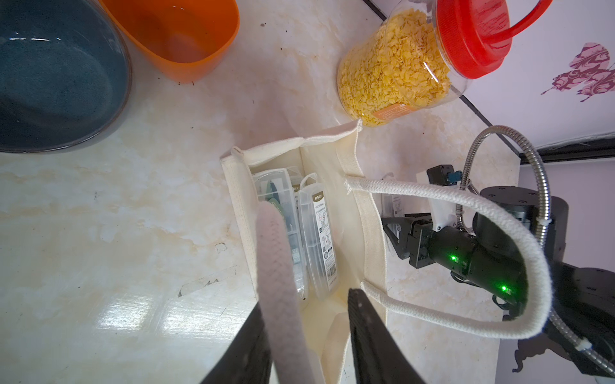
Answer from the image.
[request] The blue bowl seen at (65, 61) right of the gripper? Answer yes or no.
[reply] No
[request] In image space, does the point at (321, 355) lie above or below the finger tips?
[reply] Below
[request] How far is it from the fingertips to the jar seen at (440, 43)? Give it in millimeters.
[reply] 279
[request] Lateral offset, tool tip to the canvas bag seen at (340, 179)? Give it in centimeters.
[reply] right by 3.5
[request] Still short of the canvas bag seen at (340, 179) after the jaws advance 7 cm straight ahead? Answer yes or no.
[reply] Yes
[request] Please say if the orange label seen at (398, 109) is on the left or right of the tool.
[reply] right
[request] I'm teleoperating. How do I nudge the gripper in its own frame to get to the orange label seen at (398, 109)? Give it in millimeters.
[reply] right by 134, up by 36, forward by 274
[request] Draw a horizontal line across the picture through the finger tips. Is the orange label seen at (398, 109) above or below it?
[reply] Above
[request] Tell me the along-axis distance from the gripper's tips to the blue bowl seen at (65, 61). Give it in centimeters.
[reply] 18.4
